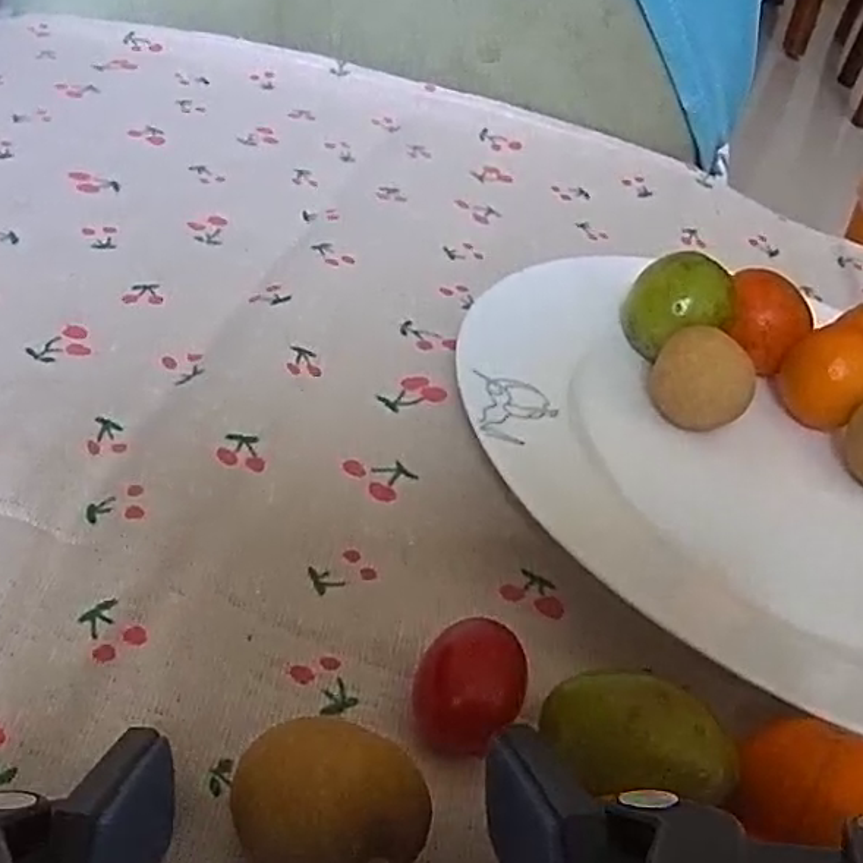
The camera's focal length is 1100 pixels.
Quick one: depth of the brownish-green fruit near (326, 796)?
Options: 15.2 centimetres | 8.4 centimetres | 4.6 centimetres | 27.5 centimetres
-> 15.2 centimetres
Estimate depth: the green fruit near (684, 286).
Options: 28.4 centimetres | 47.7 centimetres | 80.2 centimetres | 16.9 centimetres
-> 28.4 centimetres
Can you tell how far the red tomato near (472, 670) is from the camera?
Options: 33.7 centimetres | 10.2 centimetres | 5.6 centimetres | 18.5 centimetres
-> 18.5 centimetres
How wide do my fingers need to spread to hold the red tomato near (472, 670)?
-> 1.9 centimetres.
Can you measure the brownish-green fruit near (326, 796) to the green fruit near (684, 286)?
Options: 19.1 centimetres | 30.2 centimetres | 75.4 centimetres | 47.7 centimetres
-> 19.1 centimetres
